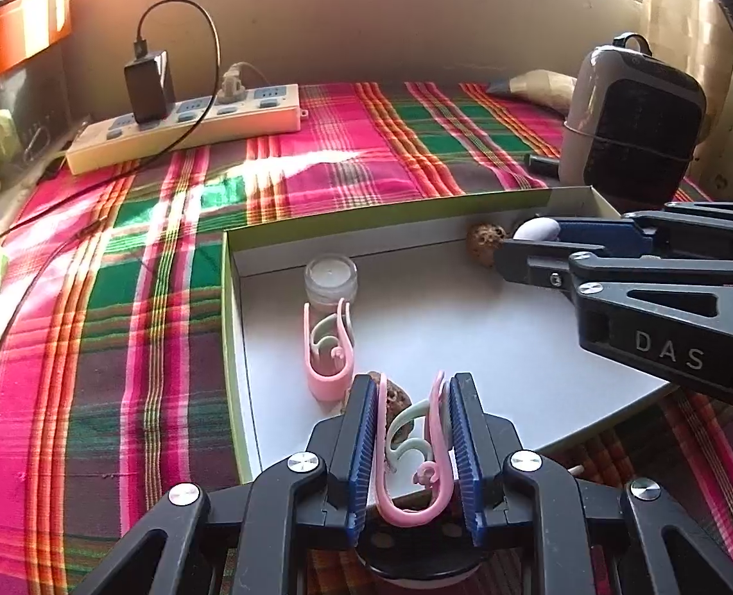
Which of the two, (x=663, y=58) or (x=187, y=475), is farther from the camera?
(x=663, y=58)

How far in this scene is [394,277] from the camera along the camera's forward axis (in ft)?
0.729

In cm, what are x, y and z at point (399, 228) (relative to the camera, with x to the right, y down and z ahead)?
(1.9, -4.0, 22.4)

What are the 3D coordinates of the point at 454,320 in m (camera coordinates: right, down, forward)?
(0.046, 0.012, 0.203)

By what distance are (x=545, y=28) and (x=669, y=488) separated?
24.39 inches

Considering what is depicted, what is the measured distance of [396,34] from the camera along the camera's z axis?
1.523 feet

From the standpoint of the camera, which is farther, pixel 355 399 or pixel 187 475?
pixel 187 475

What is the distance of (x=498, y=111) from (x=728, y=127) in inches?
24.64

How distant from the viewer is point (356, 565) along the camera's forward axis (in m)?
0.127

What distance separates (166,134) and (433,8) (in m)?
0.391

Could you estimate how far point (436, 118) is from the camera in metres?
0.383

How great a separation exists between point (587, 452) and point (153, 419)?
204mm

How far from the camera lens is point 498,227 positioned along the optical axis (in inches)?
8.59

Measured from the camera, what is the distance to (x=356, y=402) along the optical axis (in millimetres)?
104

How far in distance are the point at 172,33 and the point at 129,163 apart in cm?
23.7

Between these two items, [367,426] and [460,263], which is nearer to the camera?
[367,426]

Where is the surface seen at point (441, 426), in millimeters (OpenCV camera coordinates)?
(22, 38, 112)

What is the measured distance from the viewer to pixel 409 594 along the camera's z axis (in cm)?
11.9

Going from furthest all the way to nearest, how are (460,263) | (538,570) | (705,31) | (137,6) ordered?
(137,6) → (705,31) → (460,263) → (538,570)

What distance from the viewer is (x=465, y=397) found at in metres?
0.102

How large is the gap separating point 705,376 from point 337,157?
301mm

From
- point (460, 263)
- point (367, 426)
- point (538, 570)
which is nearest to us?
point (538, 570)

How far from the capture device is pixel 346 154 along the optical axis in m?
0.320
